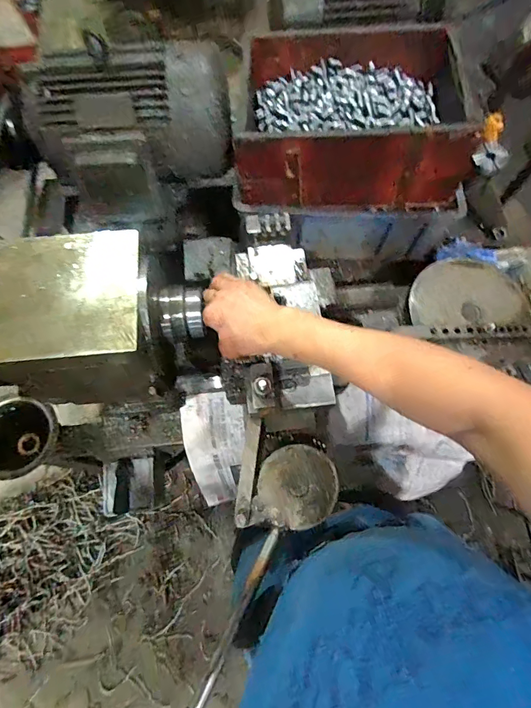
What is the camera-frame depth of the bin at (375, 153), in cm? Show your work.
Opposite edges: (233, 140), (478, 140)
Physical size across the view ~ 40.5 cm
Size in pixels = 478 - 233 = 245 px
Focal length ~ 400 px
Depth = focal length * physical size / size in pixels = 400 * 40.5 / 245 = 66.1 cm
